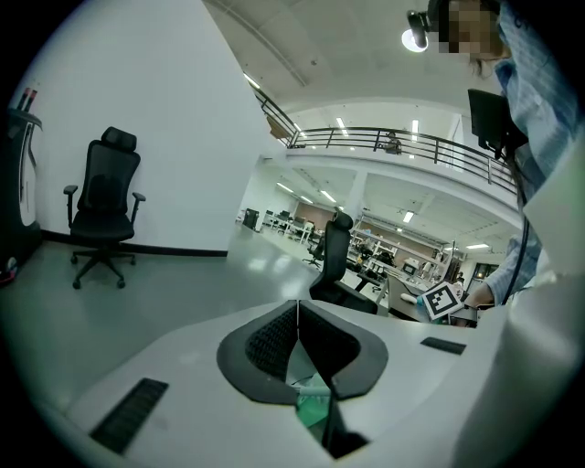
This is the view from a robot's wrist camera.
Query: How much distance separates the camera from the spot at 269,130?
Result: 1.69 m
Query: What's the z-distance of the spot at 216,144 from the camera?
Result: 1.29 m
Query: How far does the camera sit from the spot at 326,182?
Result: 4.39 m
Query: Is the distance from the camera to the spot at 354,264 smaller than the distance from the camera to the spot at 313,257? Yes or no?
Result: yes
